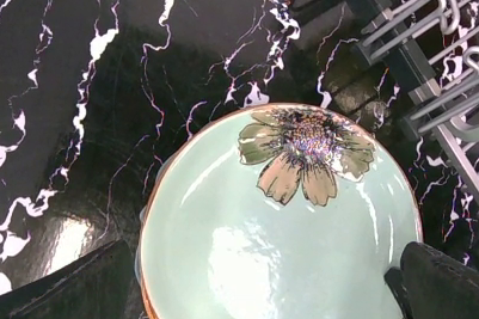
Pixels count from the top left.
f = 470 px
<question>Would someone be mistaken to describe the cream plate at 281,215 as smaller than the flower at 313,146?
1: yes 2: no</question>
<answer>1</answer>
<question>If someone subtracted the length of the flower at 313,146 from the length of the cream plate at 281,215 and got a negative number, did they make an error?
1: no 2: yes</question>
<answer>2</answer>
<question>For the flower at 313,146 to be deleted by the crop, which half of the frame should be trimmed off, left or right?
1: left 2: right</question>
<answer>2</answer>
